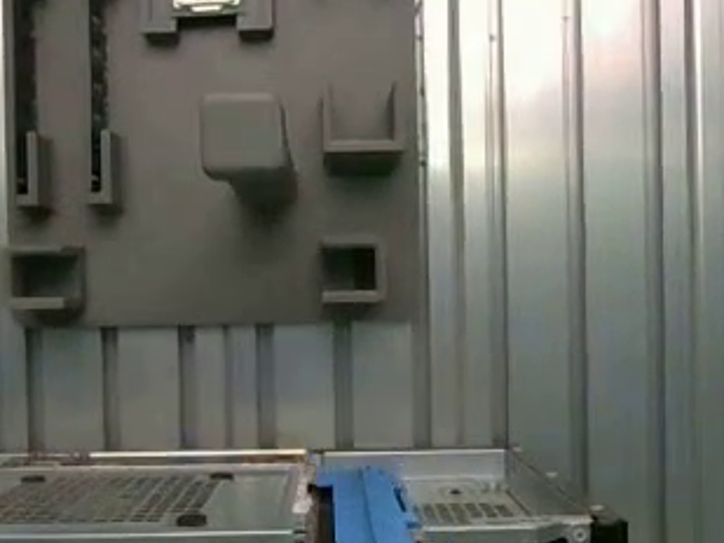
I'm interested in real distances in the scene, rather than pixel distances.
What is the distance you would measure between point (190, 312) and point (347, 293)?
0.288 ft

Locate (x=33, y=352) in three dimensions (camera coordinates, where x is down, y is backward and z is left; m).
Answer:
(0.041, -0.463, 0.167)

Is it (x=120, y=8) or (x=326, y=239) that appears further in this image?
(x=120, y=8)

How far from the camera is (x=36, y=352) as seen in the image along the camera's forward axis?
463 mm

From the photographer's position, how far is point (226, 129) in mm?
327

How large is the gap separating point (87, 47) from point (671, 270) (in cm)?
30.6

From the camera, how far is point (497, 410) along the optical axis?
1.537ft

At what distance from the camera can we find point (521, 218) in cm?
47.3

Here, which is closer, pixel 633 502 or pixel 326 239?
pixel 326 239

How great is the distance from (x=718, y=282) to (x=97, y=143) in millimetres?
314

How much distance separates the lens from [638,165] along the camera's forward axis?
476 millimetres

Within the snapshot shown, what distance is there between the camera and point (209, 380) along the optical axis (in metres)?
0.46

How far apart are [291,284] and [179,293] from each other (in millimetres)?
56

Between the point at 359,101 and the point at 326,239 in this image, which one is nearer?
the point at 326,239

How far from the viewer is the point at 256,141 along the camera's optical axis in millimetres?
327

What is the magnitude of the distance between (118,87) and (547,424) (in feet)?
0.90

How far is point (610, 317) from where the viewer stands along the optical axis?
47.2 cm

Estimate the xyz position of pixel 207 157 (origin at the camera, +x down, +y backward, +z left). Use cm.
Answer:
(-4.0, -32.7, 5.5)

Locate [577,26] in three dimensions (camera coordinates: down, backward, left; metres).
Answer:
(-0.123, -0.481, -0.108)

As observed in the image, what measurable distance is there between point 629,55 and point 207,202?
0.23 meters

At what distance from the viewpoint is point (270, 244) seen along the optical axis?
46.3cm
